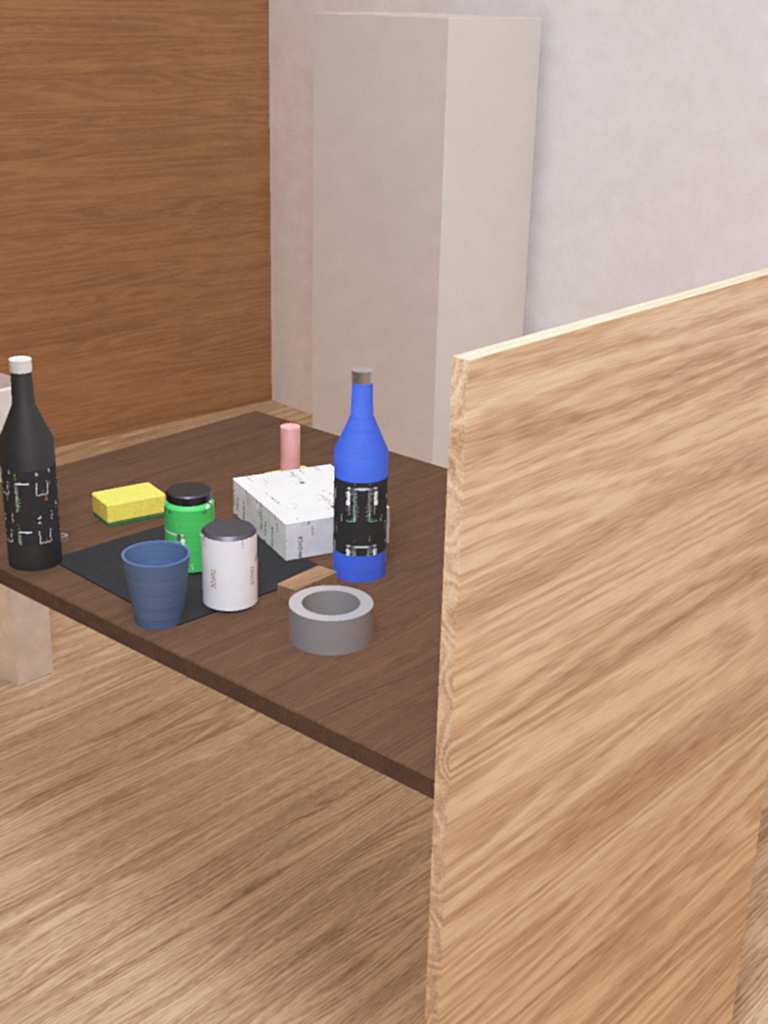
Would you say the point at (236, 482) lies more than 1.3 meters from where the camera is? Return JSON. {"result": true}
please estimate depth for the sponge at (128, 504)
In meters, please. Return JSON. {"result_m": 2.10}
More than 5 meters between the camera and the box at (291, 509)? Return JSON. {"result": false}
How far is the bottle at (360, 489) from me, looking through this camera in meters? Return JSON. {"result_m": 1.87}
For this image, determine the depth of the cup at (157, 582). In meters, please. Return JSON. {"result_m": 1.73}
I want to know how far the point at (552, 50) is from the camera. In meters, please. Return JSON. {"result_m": 4.32}
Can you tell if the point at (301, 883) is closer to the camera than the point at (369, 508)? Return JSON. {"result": false}
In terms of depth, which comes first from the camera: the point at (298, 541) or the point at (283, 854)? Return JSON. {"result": "point at (298, 541)"}
